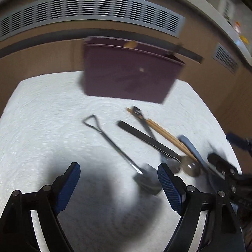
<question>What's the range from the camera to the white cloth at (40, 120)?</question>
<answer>164mm</answer>
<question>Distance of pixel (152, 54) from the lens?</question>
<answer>165mm</answer>
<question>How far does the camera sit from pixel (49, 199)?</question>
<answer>55mm</answer>
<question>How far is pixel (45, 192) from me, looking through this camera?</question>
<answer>58mm</answer>
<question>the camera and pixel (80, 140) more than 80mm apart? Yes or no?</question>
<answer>yes</answer>
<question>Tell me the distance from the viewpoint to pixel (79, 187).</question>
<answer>122mm</answer>
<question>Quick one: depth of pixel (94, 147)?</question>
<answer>160mm</answer>
